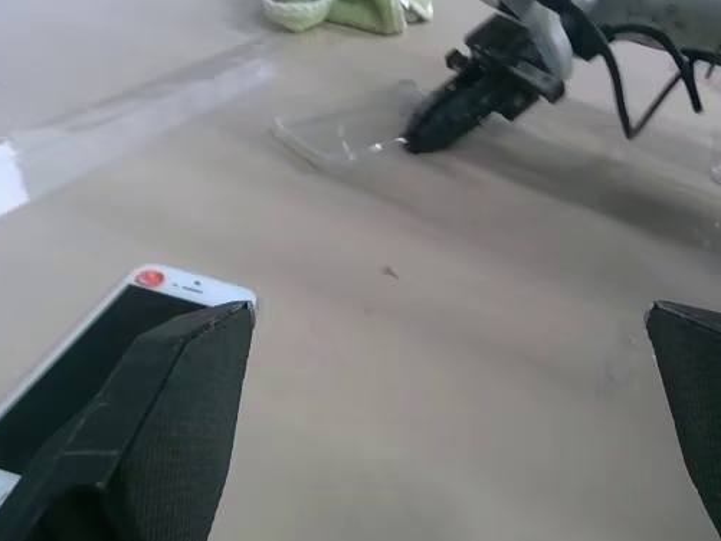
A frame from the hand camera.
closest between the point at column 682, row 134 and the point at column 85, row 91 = The point at column 85, row 91.
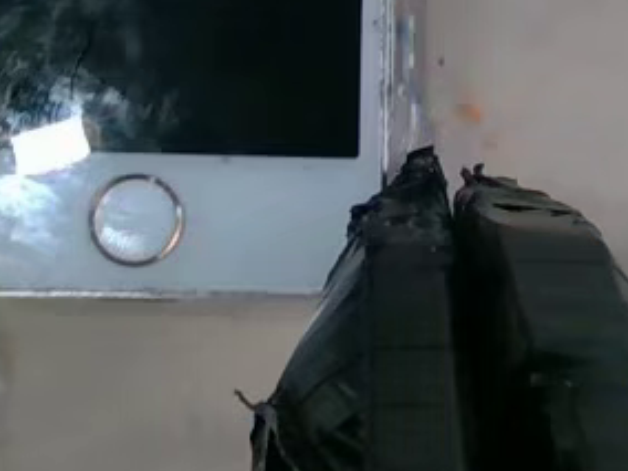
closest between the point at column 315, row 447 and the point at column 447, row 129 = The point at column 315, row 447.
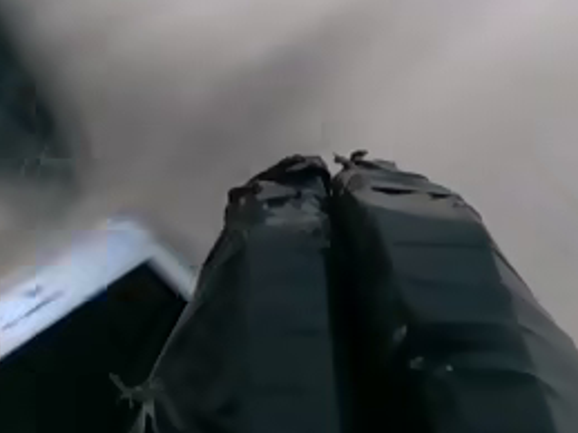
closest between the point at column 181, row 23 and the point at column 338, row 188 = The point at column 338, row 188.
